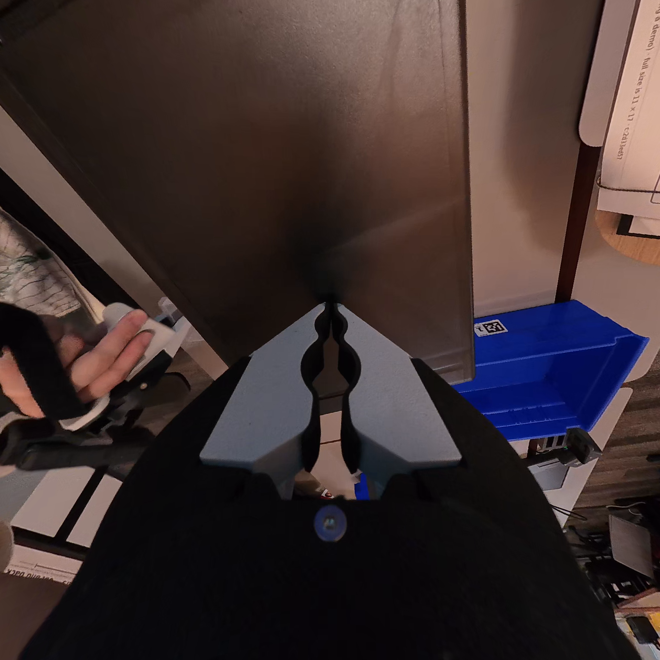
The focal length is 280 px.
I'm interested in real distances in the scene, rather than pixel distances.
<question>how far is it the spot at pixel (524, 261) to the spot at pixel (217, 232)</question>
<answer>~15.6in</answer>
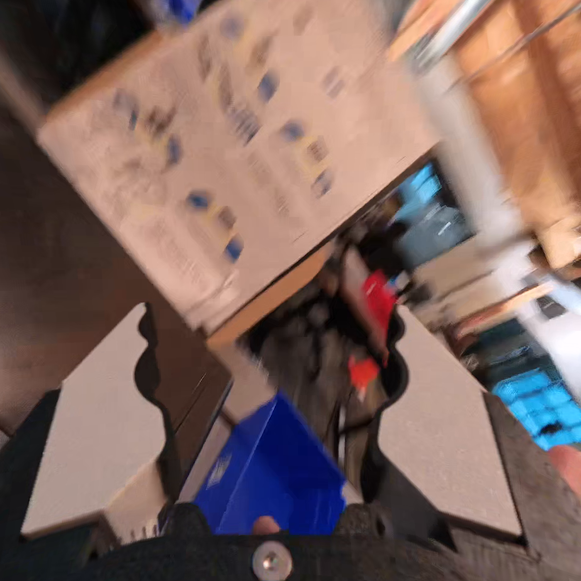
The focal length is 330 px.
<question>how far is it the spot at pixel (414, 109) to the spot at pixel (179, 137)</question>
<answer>~13.2in</answer>
